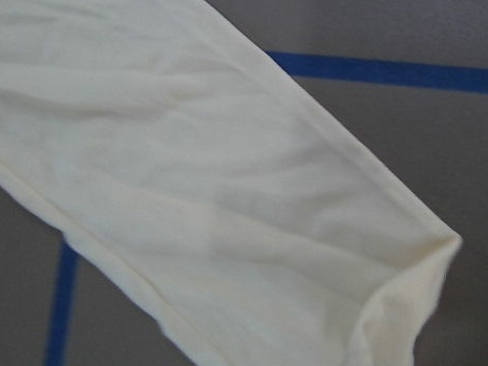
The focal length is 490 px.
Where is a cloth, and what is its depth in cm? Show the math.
Pixel: (121, 109)
Edges: (85, 256), (267, 56)
Apparent size = √((267 - 85)² + (256 - 56)²) = 270 px
Physical size ≈ 12.4 cm
Distance = focal length · physical size / apparent size = 490 · 12.4 / 270 = 22.5 cm
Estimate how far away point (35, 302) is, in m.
0.228
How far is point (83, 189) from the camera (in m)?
0.228
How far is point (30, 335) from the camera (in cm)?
22.7
